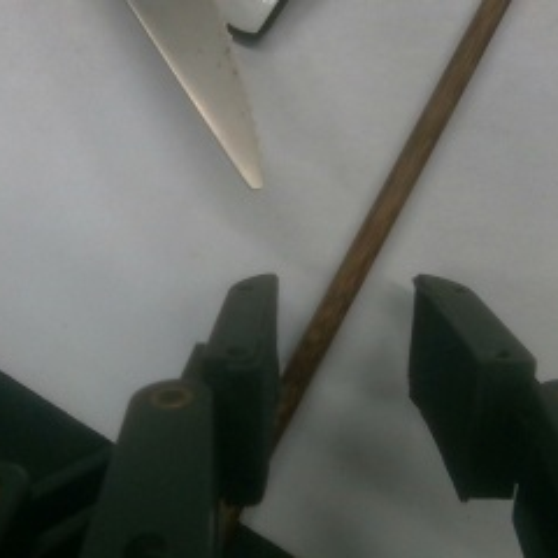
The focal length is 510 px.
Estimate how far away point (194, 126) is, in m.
0.116
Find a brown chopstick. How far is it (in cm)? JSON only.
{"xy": [387, 203], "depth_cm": 11.4}
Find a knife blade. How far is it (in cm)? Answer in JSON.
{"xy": [208, 80], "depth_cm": 9.2}
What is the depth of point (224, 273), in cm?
11.7
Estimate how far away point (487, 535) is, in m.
0.116
